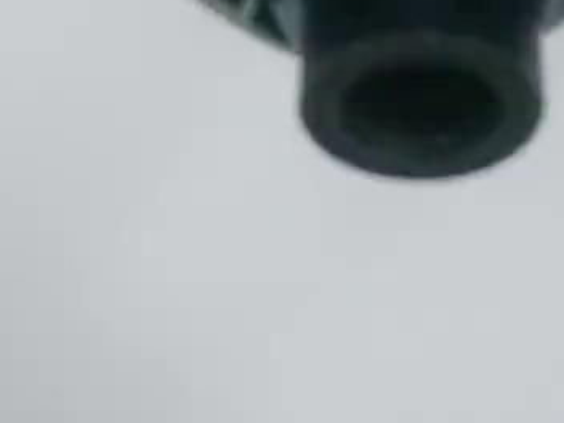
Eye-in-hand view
Let me know the depth of the spot at pixel (197, 245). A rough figure will do. Use a full sentence.
The z-distance from the camera to the spot at pixel (197, 245) is 256 mm.
distance the spot at pixel (138, 402) and the spot at pixel (228, 66)
A rough figure will do. Use a full sentence.
From the spot at pixel (138, 402) to the spot at pixel (228, 66) it is 121 mm.
What depth does the camera see the spot at pixel (71, 120) at? A rough figure will do. Use a full sentence.
The range from the camera to the spot at pixel (71, 120) is 245 mm.
Depth estimate for the spot at pixel (8, 308), please. A rough figure will do. Use a full sentence.
Looking through the camera, the spot at pixel (8, 308) is about 257 mm away.
Give me the range from the camera to the spot at pixel (508, 266). A rough figure will do. Use a full sentence.
The scene depth at the spot at pixel (508, 266) is 263 mm.
Report the depth value at the spot at pixel (108, 265). A rough figure will do. Use a full sentence.
Relative to the camera, the spot at pixel (108, 265) sits at a depth of 256 mm.
From the spot at pixel (71, 120), how far is the spot at pixel (8, 308)? A rough figure will do. Use a full sentence.
Taking depth into account, the spot at pixel (71, 120) and the spot at pixel (8, 308) are 67 mm apart.
